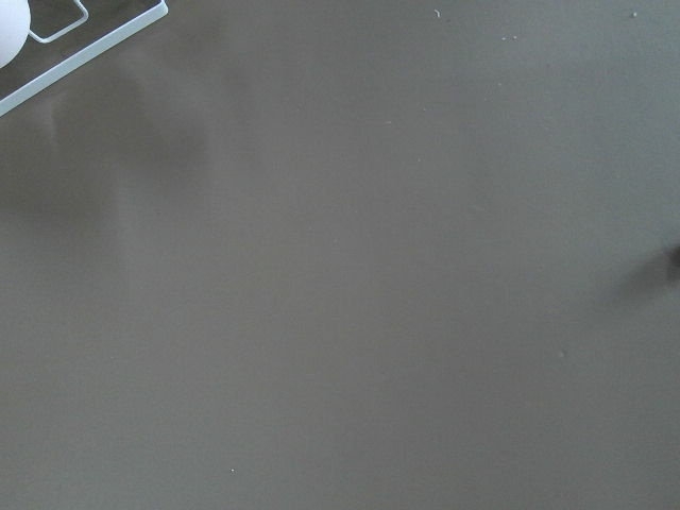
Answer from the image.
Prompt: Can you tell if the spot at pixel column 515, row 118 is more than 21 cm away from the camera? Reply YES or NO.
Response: YES.

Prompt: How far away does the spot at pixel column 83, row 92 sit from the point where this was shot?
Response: It's 39.8 cm away.

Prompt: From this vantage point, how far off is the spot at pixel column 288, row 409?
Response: Roughly 38.6 cm from the viewpoint.

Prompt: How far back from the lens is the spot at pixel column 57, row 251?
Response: Looks like 38.6 cm.

